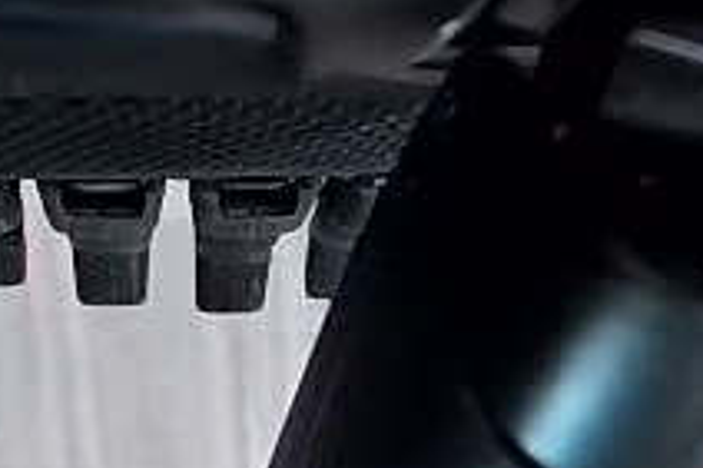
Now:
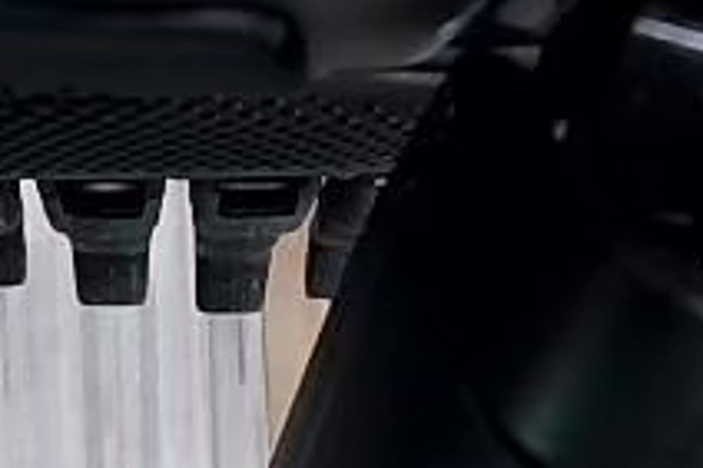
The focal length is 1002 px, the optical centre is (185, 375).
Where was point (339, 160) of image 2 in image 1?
on the gripper
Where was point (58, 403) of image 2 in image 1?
[217, 358]
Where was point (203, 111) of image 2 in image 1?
on the gripper
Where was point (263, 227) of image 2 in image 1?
on the gripper
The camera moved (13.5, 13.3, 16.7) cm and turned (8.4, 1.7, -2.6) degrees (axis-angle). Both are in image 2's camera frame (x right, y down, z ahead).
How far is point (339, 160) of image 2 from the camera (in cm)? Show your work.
Match in image 1: it moves with the camera, so can't triangulate
Estimated depth ≈ 8.8 cm
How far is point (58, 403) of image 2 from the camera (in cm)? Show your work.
Match in image 1: (217, 358)
Lens distortion: small
Corrected for the turn = (217, 358) rotated by (-8.4, -1.7, 2.6) degrees = (185, 506)
Shift in x = 185 − 58 = 127 px
Pixels from centre = 185 − 185 = 0 px
Depth = (focal length × move right − pixels from centre × move ahead) ÷ shift = (1002 × 13.5 − 0 × 16.7) ÷ 127 = (13527 − 0) ÷ 127 = 13527 ÷ 127 = 106.5 cm
